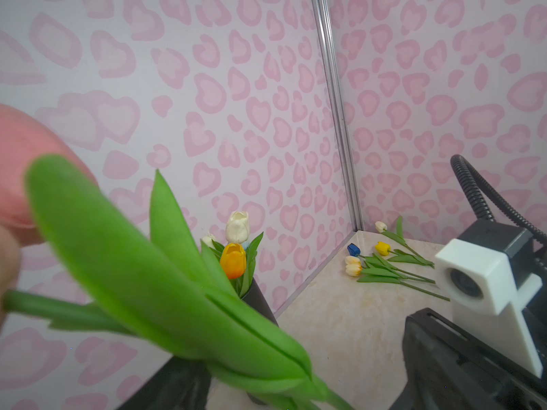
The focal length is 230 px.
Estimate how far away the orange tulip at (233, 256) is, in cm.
26.9
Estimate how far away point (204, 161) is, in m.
0.467
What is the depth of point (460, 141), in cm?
59.9
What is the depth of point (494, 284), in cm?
11.7
